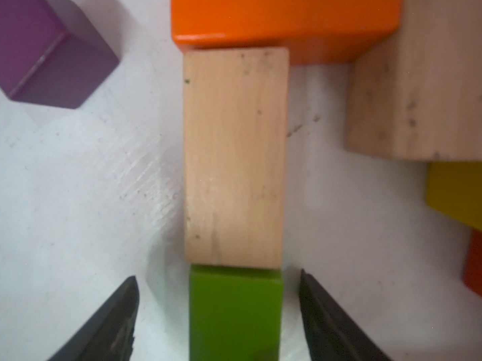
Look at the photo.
Operator question: how far should I jog the arm left/right and up/down to center on the orange wooden brick near (322, 7)? In millimetres, please.
Answer: The horizontal and vertical correction to target the orange wooden brick near (322, 7) is 25 millimetres to the right and 95 millimetres up.
Operator check: the purple wooden cube near (34, 40) left or right of TCP?
Answer: With the gripper as reference, the purple wooden cube near (34, 40) sits to the left.
Is the separation between the small green wooden block near (235, 296) and the tool tip below 10 millimetres?
Answer: No.
In this camera frame, is the purple wooden cube near (34, 40) above or below where the gripper is pointing, i.e. should it move up or down?
Answer: In image space, the end effector points at the purple wooden cube near (34, 40) after moving up.
